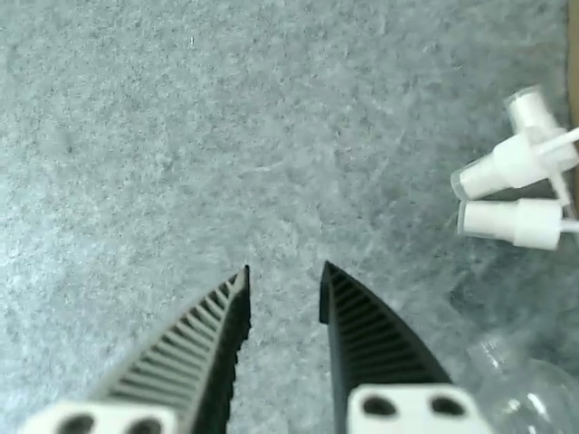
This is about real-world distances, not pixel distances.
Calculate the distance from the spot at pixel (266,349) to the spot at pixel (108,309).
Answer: 0.097 m
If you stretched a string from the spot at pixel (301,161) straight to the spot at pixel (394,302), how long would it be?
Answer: 0.088 m
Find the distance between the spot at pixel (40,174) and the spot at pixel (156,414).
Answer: 0.245 m
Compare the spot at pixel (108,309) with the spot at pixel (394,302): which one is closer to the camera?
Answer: The spot at pixel (394,302)
